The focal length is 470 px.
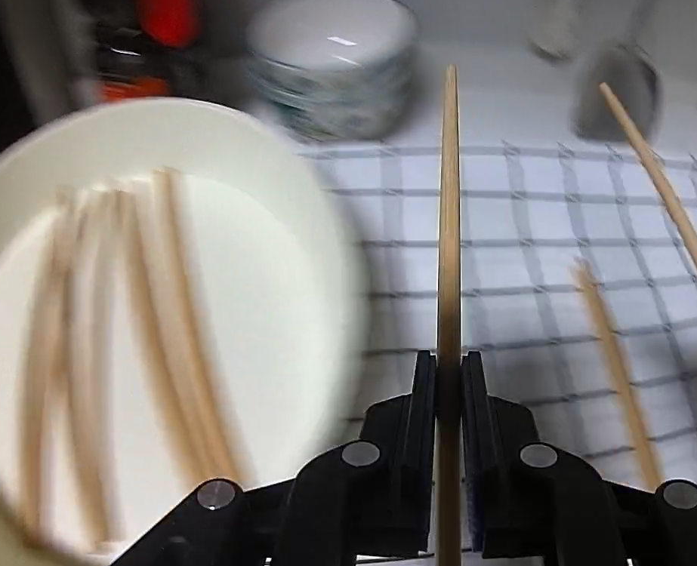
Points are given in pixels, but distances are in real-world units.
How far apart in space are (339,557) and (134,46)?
0.33 metres

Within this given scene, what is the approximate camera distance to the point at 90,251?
276 millimetres

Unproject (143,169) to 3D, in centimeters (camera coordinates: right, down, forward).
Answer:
(-15.2, -7.7, 30.7)

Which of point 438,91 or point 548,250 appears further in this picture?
point 438,91

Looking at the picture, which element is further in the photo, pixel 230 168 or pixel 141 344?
pixel 230 168

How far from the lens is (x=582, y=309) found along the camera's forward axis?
0.923 ft

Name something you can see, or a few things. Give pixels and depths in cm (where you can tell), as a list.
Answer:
- wooden chopstick [448, 213]
- metal spatula [622, 92]
- checked cloth [524, 213]: 32.1 cm

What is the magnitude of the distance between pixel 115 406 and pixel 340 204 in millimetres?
197

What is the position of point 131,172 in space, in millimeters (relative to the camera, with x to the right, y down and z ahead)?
(-162, -75, 306)

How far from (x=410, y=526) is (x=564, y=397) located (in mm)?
217

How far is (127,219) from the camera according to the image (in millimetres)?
290

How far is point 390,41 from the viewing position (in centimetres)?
29.0

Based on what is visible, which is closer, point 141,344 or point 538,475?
point 538,475

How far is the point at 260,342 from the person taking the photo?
0.807 feet

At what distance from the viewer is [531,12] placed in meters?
0.35

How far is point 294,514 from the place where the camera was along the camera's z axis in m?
0.07

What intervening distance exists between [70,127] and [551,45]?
1.369 feet

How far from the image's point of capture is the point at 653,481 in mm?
210
